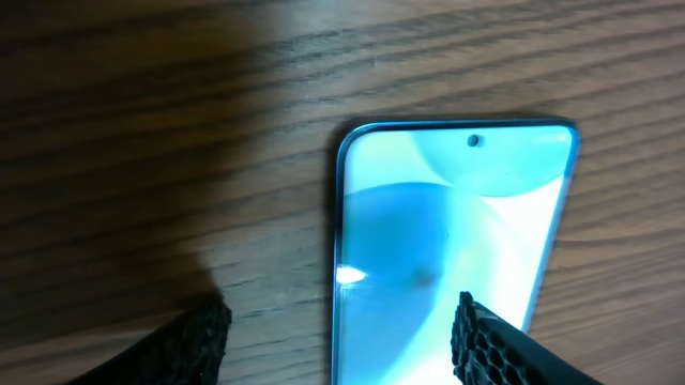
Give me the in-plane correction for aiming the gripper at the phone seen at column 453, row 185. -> right by 31 millimetres / up by 32 millimetres
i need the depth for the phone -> 96 millimetres
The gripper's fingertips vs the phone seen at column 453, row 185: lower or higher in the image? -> lower
